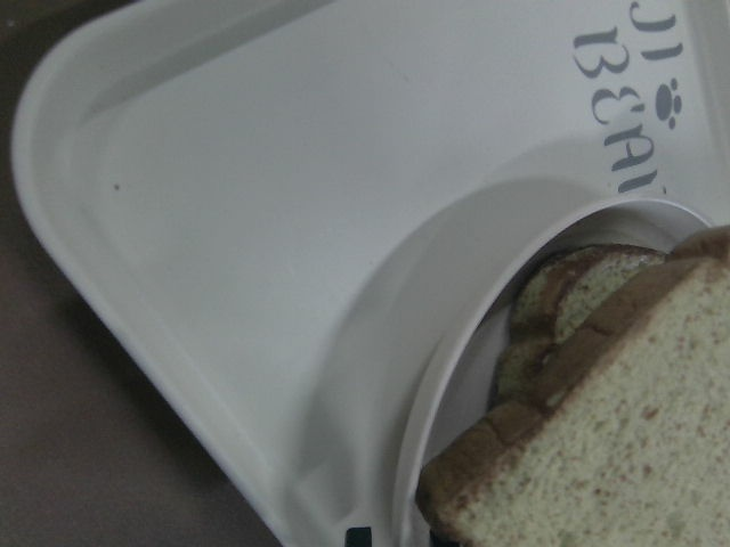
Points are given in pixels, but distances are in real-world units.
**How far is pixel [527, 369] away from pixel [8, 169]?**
150 millimeters

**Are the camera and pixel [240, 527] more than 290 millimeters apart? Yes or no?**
no

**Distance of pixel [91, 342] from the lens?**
127 millimeters

